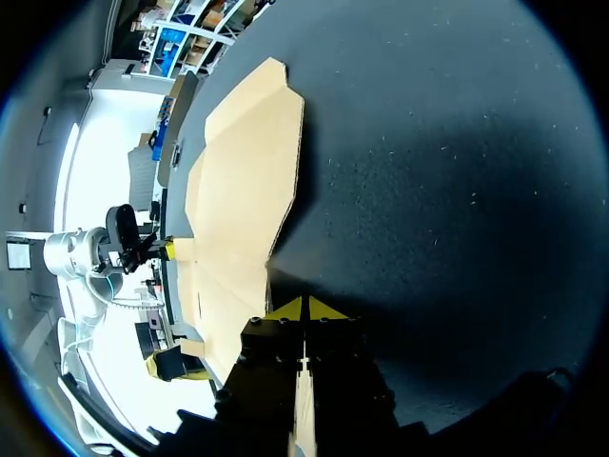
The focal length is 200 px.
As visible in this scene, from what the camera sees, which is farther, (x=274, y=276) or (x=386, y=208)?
(x=274, y=276)

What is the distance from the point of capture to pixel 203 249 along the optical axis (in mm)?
232

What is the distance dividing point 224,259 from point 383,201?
159mm

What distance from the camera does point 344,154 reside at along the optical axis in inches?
3.61

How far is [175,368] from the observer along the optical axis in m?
1.569

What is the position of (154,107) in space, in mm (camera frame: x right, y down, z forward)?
(-2500, -1998, 2108)

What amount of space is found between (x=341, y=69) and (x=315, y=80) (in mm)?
21

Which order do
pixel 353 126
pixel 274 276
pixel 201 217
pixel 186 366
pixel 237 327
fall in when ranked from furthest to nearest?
pixel 186 366
pixel 201 217
pixel 237 327
pixel 274 276
pixel 353 126

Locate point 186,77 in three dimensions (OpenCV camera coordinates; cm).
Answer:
(-125.8, -158.7, 136.4)

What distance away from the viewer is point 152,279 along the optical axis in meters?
1.181

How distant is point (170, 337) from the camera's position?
2.011 m

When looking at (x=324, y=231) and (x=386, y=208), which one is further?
(x=324, y=231)

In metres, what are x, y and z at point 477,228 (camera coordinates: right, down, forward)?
(0.059, 0.000, 0.051)

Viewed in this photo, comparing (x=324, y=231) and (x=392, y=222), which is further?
(x=324, y=231)

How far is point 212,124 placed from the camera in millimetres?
234

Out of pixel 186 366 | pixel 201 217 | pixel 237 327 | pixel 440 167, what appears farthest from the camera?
pixel 186 366

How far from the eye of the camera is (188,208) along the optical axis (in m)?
0.271

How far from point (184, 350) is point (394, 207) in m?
0.372

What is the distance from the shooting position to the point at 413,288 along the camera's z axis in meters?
0.068

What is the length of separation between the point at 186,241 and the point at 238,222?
15.9 cm

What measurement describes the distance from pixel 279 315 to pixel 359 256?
4.4 cm

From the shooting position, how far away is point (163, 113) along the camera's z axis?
7.026 ft

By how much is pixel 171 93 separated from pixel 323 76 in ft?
7.975
